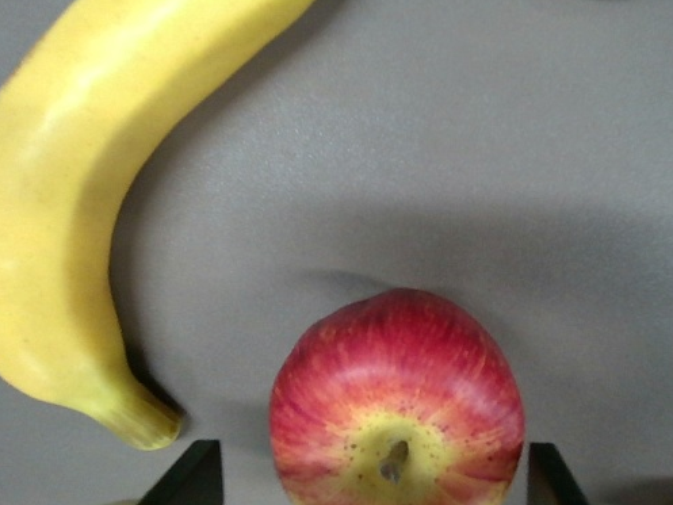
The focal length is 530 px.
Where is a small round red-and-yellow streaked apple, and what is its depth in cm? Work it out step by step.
Pixel: (397, 423)
Edge pixels: (282, 485), (510, 371)
Span in the image = sqrt((510 - 282)^2 + (485 - 371)^2) = 255 px
True span ≈ 6.7 cm
Distance from the camera = focal length * true span / span in the image = 530 * 6.7 / 255 = 13.9 cm
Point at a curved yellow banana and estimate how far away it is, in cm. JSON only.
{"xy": [99, 173], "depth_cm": 15.5}
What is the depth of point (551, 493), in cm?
12.6
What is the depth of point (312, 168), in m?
0.18
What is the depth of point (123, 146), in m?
0.16
